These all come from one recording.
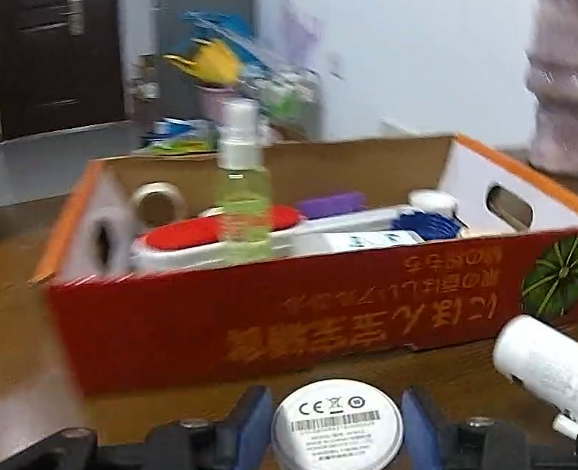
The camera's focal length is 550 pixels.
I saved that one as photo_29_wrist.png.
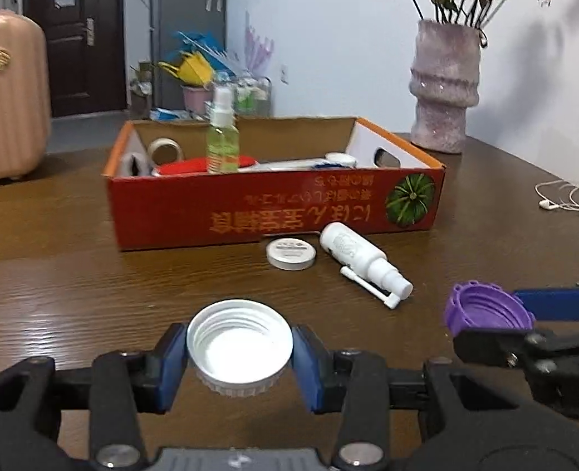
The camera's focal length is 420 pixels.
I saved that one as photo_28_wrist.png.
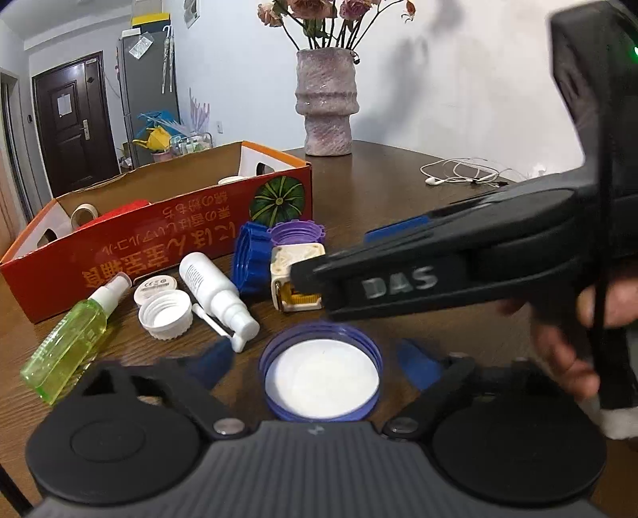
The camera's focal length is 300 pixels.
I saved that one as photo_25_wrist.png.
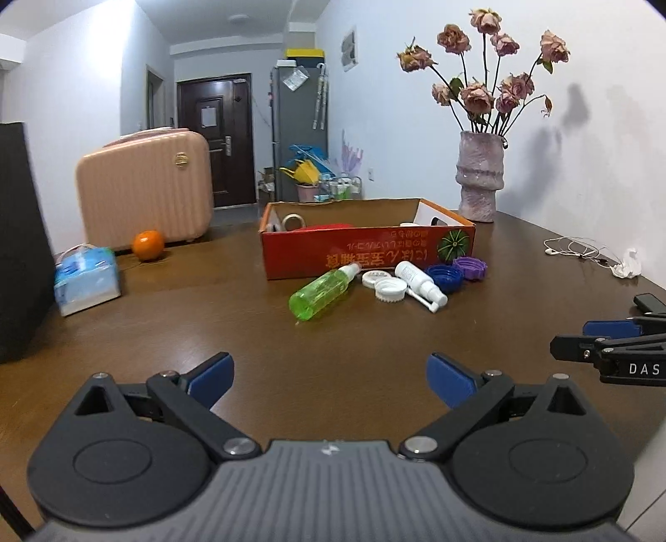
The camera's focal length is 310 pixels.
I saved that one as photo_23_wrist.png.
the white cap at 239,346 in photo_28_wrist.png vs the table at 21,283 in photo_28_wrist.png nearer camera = The white cap.
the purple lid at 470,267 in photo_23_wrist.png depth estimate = 0.43 m.
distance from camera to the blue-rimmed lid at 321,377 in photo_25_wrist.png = 0.16 m.
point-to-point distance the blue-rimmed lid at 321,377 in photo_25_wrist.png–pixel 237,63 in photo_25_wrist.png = 1.61 m.
